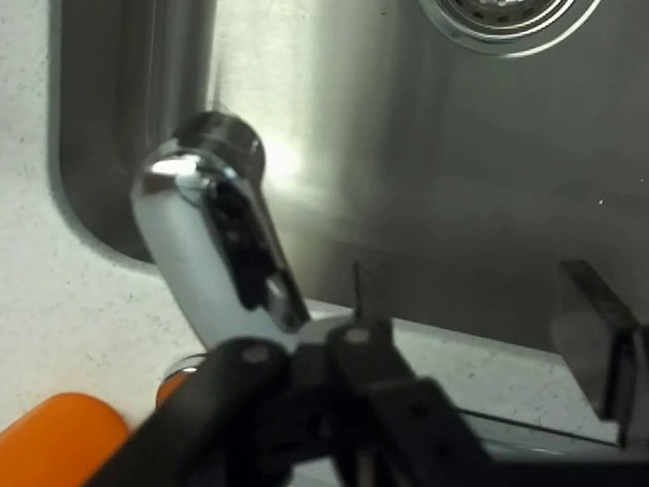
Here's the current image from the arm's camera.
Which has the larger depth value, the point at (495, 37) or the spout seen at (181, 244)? the point at (495, 37)
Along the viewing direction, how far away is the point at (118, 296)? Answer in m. Estimated at 0.322 metres.
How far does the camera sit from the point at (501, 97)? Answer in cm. Looks like 41.0 centimetres.
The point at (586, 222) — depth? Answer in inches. It's roughly 16.8 inches from the lens.
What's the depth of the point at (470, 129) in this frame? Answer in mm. Estimated at 418 millimetres.
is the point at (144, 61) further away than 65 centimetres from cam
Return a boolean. false
